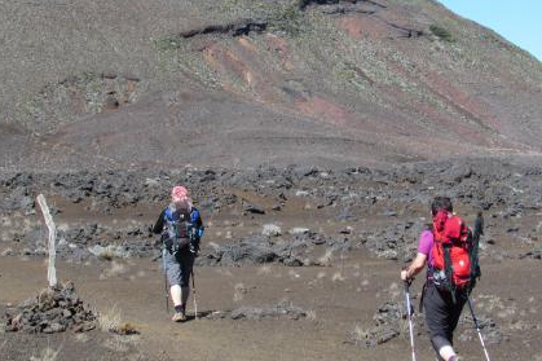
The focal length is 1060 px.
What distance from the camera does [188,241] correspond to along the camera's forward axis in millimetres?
13508

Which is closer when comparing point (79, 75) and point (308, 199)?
point (308, 199)

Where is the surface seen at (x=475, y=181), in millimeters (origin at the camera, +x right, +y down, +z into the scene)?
(7565, 45, 39344)

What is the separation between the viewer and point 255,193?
1369 inches

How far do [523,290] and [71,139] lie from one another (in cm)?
4622

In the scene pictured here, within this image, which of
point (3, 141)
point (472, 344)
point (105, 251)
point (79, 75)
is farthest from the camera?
point (79, 75)

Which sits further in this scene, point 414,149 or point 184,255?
point 414,149

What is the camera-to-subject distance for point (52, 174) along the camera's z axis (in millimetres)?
42966

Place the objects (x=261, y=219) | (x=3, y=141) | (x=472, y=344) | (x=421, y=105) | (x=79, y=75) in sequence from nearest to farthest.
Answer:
(x=472, y=344) < (x=261, y=219) < (x=3, y=141) < (x=79, y=75) < (x=421, y=105)

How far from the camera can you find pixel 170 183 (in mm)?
38242

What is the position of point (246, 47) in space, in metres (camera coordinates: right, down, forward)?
(-1.84, -9.96, 78.95)

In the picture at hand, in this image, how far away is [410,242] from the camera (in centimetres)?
2277

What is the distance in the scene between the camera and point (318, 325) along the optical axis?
13739 millimetres

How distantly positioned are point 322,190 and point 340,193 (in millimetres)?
732

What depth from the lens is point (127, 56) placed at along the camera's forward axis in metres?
71.7

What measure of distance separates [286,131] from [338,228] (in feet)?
102

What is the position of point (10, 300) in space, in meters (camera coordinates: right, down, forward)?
(-3.68, 1.70, 15.02)

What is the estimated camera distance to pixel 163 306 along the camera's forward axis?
610 inches

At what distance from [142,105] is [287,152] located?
1365 cm

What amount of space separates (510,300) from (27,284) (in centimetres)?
785

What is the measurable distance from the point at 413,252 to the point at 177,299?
864 centimetres

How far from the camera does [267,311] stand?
1437 centimetres

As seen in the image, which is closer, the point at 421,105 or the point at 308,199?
the point at 308,199
